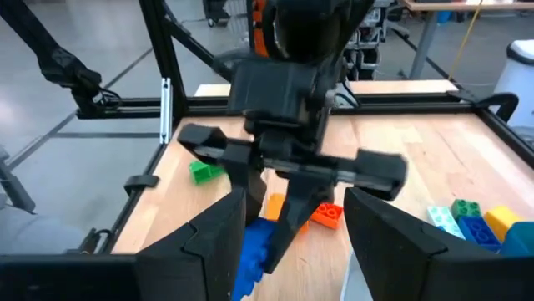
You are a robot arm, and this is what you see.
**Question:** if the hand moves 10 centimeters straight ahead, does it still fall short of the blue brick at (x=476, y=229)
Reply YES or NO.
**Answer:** YES

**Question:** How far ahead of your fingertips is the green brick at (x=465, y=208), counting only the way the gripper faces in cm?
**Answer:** About 25.5 centimeters along the axis.

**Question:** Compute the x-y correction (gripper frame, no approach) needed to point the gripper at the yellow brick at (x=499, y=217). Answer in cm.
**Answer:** To center the yellow brick at (x=499, y=217) on the tool axis, the gripper moves 31.8 centimeters to the right and 16.6 centimeters down.

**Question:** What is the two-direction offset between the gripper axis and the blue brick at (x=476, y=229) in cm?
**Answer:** That's 28.4 centimeters to the right and 18.1 centimeters down.

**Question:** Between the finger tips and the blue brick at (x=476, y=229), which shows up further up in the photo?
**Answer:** In the photo, the finger tips appear further up.

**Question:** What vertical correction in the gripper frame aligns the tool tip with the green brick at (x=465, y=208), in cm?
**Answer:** In gripper coordinates, the vertical correction needed to align with the green brick at (x=465, y=208) is 16.8 centimeters down.

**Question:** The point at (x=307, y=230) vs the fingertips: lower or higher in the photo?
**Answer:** In the photo, the point at (x=307, y=230) appears lower than the fingertips.

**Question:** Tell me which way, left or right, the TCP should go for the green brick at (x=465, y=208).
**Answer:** Right!

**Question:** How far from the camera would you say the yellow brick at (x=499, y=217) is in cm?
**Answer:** It's about 38.0 centimeters away.

